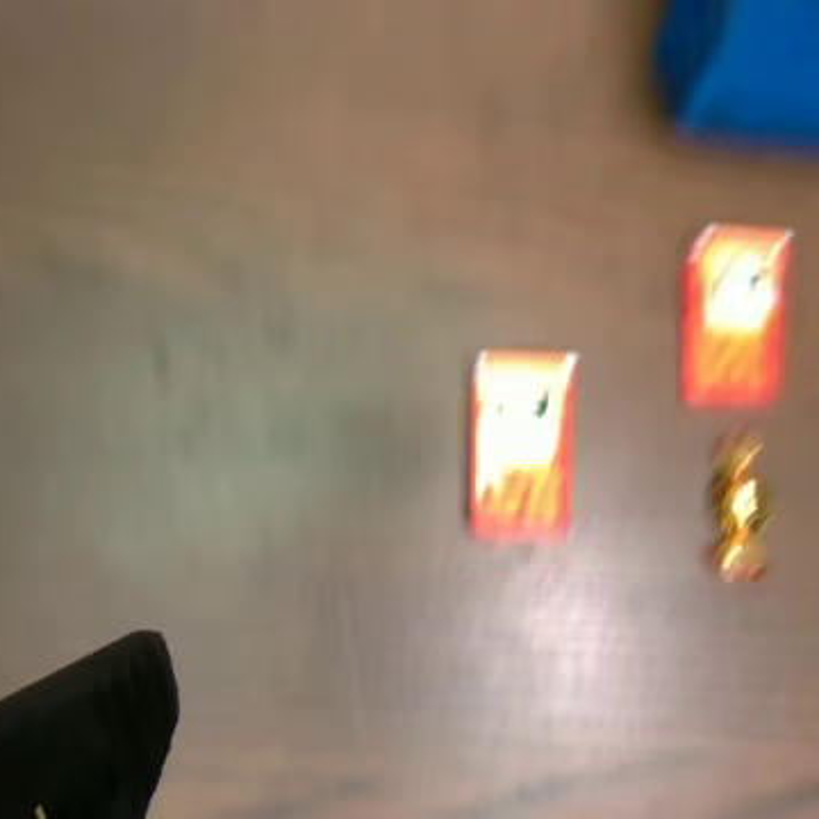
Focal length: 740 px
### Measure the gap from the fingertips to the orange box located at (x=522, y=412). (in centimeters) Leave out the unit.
19.8

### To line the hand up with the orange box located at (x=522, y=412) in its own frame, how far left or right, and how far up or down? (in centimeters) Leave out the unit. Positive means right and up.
[-0.9, -5.6]

